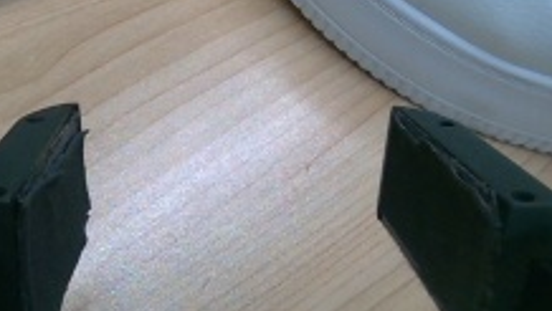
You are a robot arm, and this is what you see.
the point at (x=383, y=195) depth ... 12.1 cm
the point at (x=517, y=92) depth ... 18.2 cm
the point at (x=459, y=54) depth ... 17.8 cm
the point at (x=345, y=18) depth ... 18.9 cm
